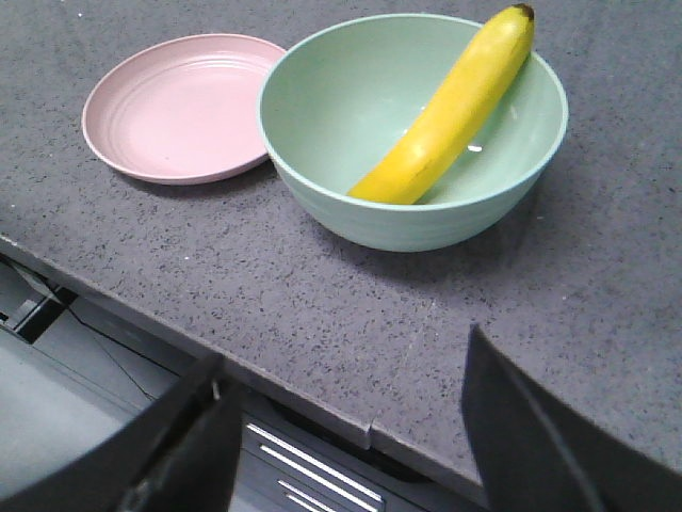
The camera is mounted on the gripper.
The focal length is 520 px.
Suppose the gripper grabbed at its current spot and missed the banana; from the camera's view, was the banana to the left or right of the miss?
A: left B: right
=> B
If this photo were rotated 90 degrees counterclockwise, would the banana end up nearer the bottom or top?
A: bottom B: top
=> B
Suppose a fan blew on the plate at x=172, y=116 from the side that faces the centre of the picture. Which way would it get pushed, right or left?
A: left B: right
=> A
